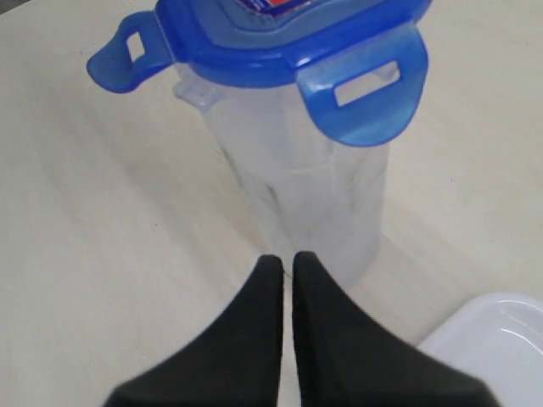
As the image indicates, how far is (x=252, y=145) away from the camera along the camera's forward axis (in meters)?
0.144

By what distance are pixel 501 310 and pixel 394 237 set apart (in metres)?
0.070

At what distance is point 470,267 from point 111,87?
0.217 meters

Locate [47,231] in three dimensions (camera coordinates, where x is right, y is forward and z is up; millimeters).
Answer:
(-170, 321, -34)

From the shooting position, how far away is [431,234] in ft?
0.861

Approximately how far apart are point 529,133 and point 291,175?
0.743ft

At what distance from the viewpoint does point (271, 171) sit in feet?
0.507

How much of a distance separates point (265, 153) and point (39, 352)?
21.9cm

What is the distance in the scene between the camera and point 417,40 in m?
0.112

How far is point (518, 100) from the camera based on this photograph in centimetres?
31.5

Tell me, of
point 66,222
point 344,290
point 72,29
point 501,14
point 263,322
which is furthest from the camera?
point 72,29

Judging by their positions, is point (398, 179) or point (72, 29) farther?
point (72, 29)

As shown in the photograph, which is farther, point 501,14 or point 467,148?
point 501,14

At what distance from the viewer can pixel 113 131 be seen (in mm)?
377

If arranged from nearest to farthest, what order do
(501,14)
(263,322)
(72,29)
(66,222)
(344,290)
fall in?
1. (263,322)
2. (344,290)
3. (66,222)
4. (501,14)
5. (72,29)

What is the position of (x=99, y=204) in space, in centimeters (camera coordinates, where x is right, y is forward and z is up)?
(-13.3, 32.8, -1.4)

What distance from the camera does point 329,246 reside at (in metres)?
0.199

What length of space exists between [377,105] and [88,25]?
1.601ft

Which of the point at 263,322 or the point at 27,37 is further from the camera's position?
the point at 27,37

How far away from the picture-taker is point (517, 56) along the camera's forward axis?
1.126 ft

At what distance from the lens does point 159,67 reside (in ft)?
0.405

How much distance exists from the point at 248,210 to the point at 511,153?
0.606ft

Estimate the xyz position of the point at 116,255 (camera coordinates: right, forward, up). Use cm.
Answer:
(-10.8, 29.6, -4.9)
